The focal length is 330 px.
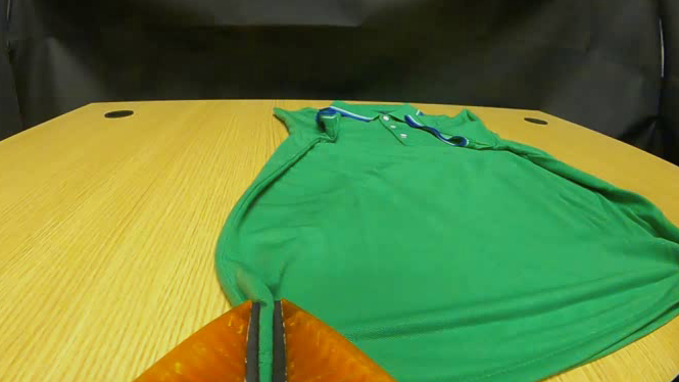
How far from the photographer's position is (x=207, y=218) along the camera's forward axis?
23.4 centimetres

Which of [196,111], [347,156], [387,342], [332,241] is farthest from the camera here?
[196,111]

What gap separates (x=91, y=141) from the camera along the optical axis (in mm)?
339

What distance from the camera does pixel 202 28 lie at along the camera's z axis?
53.6 cm

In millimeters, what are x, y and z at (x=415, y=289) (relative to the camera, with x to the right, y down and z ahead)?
(47, 67, 186)

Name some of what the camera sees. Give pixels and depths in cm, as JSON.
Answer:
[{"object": "fine straight grain", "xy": [40, 226], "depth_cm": 17.6}]

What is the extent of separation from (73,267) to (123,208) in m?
0.081

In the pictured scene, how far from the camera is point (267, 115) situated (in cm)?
49.5

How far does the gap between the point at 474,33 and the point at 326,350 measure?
2.518ft

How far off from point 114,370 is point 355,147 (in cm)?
33.9

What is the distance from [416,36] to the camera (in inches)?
24.27

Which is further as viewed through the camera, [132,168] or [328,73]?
[328,73]

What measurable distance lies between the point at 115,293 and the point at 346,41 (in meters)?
0.631

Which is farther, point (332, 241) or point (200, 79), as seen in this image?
point (200, 79)

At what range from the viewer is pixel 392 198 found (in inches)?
10.99

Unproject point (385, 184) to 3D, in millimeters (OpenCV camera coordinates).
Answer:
(43, -6, 301)

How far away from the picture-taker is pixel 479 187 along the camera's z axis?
307 millimetres

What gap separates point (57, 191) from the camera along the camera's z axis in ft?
0.730
